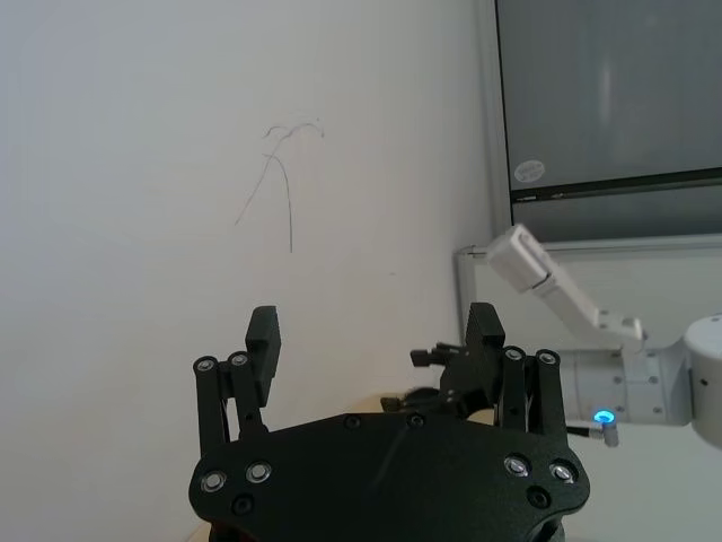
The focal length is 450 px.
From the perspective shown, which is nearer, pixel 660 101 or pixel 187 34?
pixel 187 34

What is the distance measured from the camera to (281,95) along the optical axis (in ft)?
1.574

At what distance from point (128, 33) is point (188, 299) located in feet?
0.706

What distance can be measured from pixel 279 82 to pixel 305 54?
2.56 inches

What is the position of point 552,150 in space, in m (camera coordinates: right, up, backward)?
(0.494, 0.313, -1.136)

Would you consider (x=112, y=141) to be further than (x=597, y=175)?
No

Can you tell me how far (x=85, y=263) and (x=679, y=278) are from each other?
0.924m

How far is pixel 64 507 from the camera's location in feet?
1.016

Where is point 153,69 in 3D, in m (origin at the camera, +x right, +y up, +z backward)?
(-0.165, 0.163, -0.353)

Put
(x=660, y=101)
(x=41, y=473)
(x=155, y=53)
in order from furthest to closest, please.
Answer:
(x=660, y=101), (x=155, y=53), (x=41, y=473)

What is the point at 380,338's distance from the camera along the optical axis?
2.245 feet

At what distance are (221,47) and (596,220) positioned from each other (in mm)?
1008

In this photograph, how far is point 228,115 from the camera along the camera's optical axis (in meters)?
0.419

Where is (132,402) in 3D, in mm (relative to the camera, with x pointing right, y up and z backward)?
(-181, -104, -351)

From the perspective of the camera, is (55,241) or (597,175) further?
(597,175)

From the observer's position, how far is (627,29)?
3.311 feet

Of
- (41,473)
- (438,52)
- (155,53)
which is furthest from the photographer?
(438,52)

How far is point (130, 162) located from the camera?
0.339 m

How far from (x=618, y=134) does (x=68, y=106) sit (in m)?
1.132

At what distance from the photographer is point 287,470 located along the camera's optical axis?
10.6 cm

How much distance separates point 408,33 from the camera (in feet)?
2.454

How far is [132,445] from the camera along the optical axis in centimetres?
35.2

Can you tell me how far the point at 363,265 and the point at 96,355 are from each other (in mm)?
376
